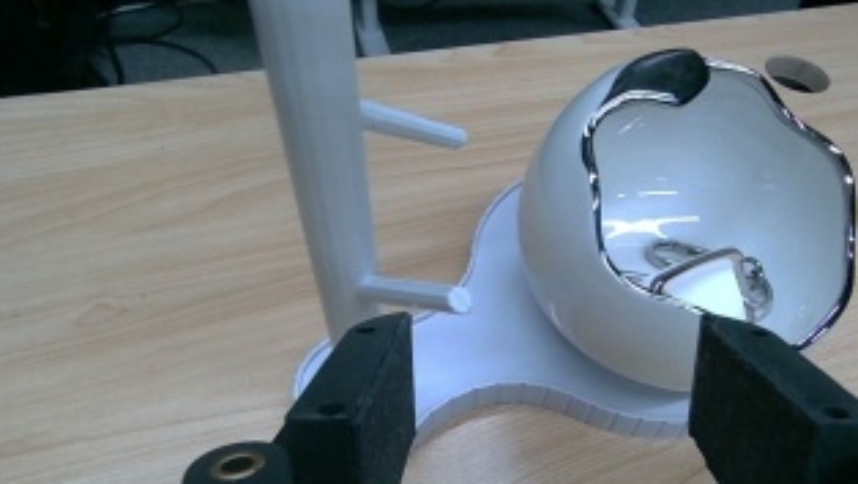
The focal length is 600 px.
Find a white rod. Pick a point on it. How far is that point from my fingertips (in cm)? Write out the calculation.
Where the fingertips would meet: at (548, 365), depth: about 11.4 cm
White rod: at (301, 23), depth: about 11.9 cm
Forward = object depth - fingertip depth = 11.9 - 11.4 = 0.5 cm
Right of the fingertips: about -4.9 cm
Down from the fingertips: about -6.8 cm
Total distance = sqrt(forward^2 + right^2 + down^2) = sqrt(0.5^2 + (-4.9)^2 + (-6.8)^2) = 8.4 cm
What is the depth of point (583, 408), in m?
0.251
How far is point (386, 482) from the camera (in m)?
0.086
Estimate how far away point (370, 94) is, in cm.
37.8
